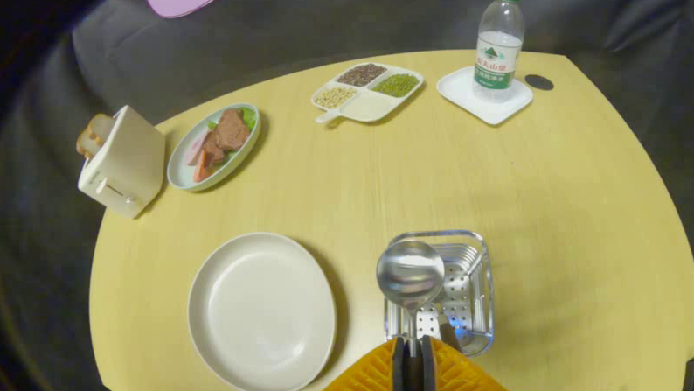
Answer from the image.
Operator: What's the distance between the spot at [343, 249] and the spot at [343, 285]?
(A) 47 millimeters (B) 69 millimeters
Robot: A
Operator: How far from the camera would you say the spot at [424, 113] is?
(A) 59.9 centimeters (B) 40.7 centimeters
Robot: B
